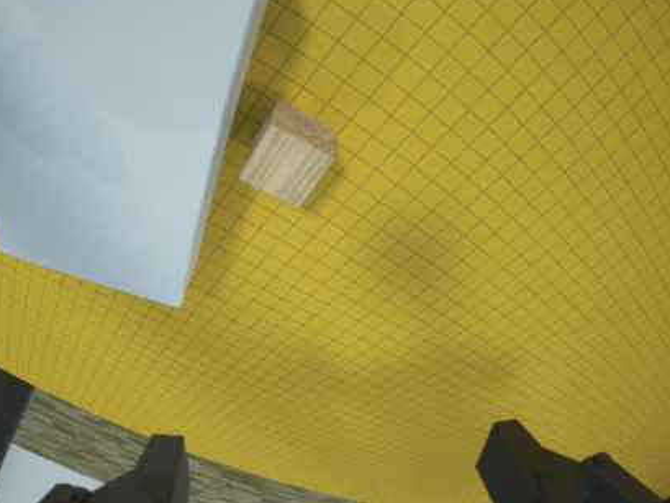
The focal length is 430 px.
- gripper-frame in-plane fingertip move to the cube at pixel (x=289, y=154) (centimetres; count right and up as positive): -1.0, 5.8
- the box at pixel (x=110, y=89) height off gripper centerline, wrist view (centimetres; positive means up): 8.2
- jaw tips to point (x=657, y=54) forward along the approach axis (centimetres): 6.1
- axial distance tip to the box at pixel (x=110, y=89) (centimetres): 6.1
- wrist-cam fingertip alignment to point (x=657, y=54) (centimetres; use signs: + is right and up): 13.8, 11.4
- claw alignment to point (x=131, y=246) (centimetres; use signs: + is right and up): -6.9, 2.3
